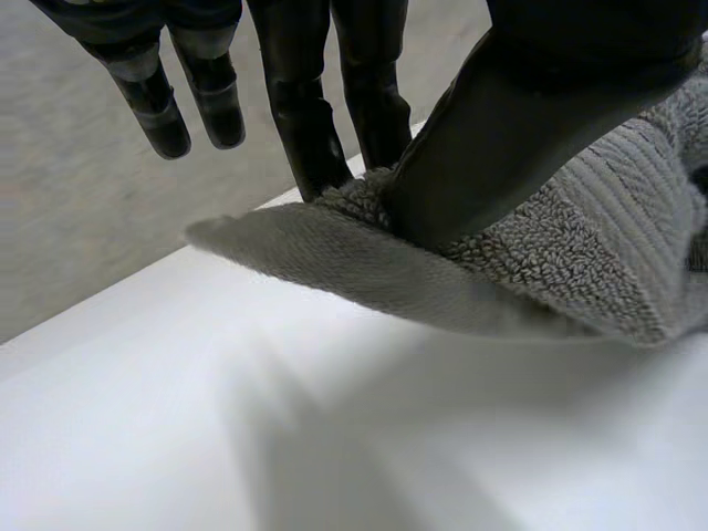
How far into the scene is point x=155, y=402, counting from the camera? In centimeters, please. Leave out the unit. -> 33.4
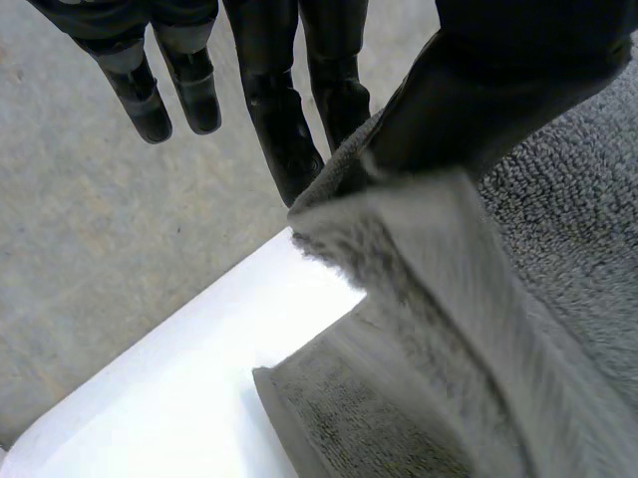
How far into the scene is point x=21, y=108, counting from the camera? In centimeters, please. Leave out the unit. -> 51.8
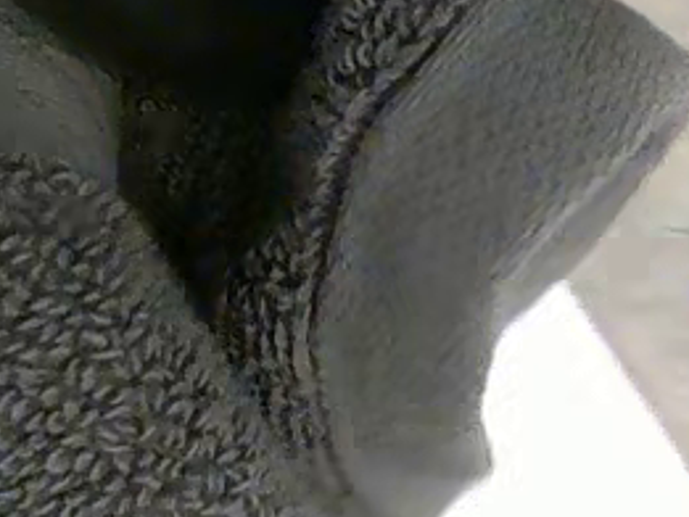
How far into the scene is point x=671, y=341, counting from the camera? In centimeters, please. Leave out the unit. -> 67.0
